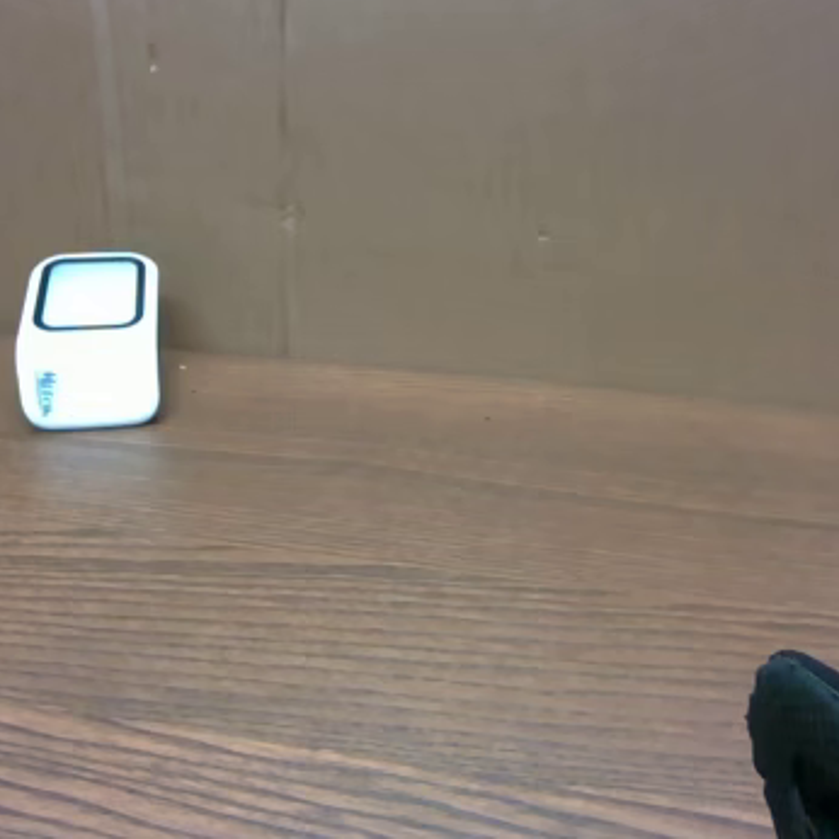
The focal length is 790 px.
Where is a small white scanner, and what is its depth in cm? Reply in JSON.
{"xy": [88, 389], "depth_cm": 51.6}
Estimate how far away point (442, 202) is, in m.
0.58
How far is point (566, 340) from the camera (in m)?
0.61
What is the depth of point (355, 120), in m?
0.57
